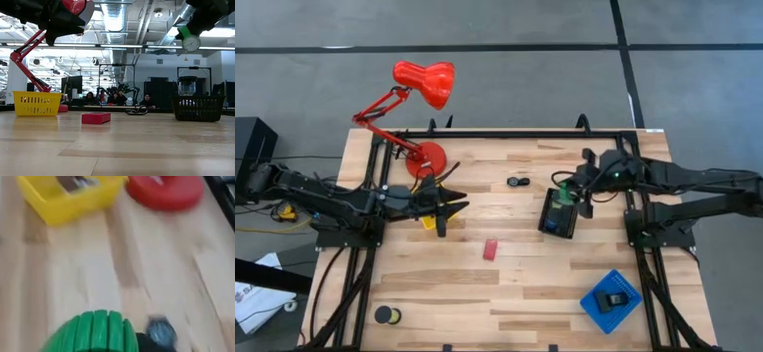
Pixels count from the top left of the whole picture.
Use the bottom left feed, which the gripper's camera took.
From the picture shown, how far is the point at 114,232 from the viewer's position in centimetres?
48.7

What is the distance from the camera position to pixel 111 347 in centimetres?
7.9

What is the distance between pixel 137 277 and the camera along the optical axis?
433 mm

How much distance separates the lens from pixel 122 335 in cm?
8.6

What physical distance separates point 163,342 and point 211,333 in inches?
3.12

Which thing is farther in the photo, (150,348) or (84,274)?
(84,274)

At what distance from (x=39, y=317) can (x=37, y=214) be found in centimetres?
19.4

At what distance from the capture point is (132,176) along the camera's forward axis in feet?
1.830

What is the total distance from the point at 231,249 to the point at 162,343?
0.791 feet

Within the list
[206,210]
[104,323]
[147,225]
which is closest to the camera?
[104,323]

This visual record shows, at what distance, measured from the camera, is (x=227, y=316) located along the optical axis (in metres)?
0.413

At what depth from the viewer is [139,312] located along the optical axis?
0.392 m

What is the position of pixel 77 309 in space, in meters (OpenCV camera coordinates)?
(-0.051, 0.058, 0.377)

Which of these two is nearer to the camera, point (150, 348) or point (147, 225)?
point (150, 348)

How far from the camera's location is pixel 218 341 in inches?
15.11

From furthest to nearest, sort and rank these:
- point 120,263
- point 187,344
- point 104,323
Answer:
point 120,263, point 187,344, point 104,323

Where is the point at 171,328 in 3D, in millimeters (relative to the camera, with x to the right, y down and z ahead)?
(66, 79, 363)

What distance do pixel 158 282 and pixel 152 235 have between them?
3.85 inches

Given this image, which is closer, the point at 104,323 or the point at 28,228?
the point at 104,323

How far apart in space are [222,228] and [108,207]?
0.668 feet

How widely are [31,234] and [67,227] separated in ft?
0.190

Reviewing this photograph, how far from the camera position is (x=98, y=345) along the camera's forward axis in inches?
3.07

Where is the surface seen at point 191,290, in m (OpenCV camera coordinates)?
(0.105, 0.039, 0.434)
